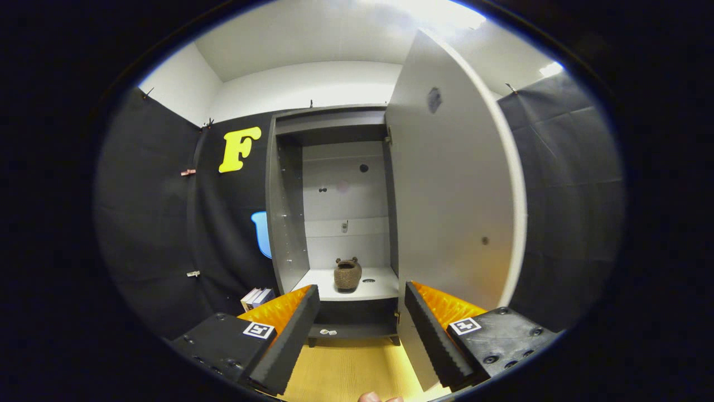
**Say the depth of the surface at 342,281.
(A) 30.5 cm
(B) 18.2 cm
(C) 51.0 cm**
(C)

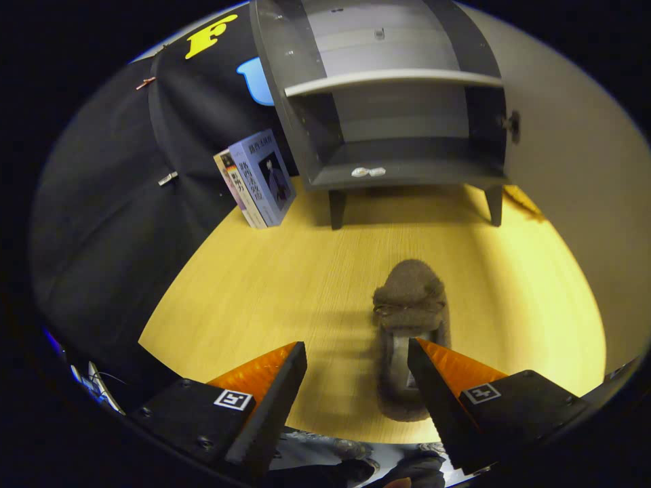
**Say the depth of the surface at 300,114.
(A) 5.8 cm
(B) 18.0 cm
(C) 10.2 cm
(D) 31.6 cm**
(D)

